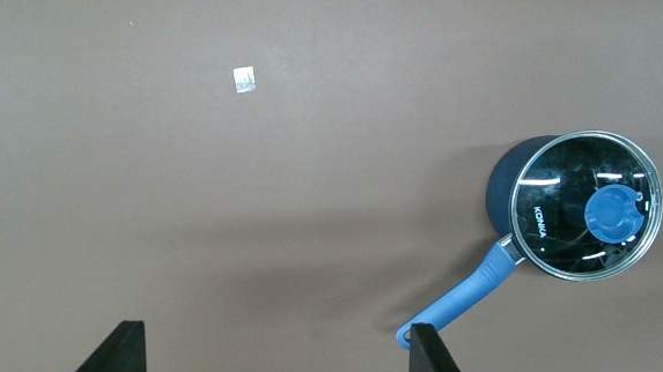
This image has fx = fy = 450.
If the image were rotated by four quarter turns, would the lid near column 586, row 202 sit on the left or right? Answer in JSON.
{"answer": "right"}
When the blue knob near column 613, row 220 is dragged toward the photo's centre, which side of it trails, right or left? Answer in JSON.
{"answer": "right"}
Suppose a fan blew on the blue knob near column 613, row 220 from the side that faces away from the centre of the picture. Which way would it get pushed, left or right? Answer in JSON.
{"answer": "left"}
